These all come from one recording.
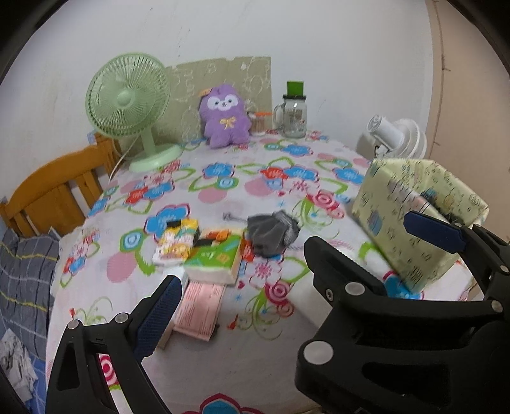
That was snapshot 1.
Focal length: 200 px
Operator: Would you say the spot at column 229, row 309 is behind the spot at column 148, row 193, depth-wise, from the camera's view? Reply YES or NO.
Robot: NO.
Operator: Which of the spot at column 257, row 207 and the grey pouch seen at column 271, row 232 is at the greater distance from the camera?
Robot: spot at column 257, row 207
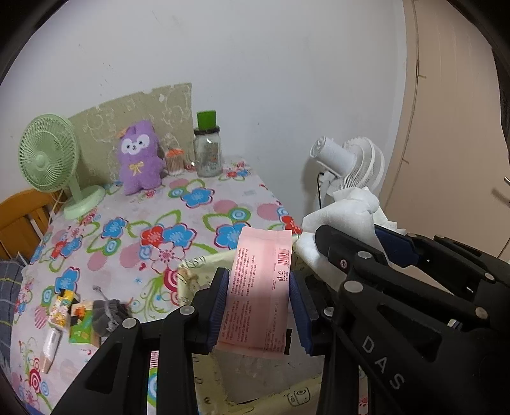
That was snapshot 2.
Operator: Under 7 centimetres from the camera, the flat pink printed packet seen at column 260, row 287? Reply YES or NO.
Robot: NO.
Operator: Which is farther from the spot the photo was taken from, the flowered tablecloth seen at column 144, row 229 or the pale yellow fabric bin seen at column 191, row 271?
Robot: flowered tablecloth
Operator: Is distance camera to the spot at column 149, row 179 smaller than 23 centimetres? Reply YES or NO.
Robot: NO.
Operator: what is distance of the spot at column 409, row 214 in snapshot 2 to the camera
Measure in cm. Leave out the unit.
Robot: 86.7
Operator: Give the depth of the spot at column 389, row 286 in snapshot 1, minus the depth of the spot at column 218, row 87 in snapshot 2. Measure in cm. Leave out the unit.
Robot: -32.8
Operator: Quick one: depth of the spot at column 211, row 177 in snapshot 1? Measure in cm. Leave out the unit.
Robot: 39.5
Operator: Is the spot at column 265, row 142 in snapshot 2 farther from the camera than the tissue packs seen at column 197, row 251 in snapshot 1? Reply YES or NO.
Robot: YES.
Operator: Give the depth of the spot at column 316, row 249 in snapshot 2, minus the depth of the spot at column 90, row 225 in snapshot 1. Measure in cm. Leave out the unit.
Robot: -16.3
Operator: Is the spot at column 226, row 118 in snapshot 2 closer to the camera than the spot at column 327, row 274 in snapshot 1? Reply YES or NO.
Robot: NO.
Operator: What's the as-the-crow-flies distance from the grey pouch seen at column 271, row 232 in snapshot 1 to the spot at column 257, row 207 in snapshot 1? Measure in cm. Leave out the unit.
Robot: 10.0
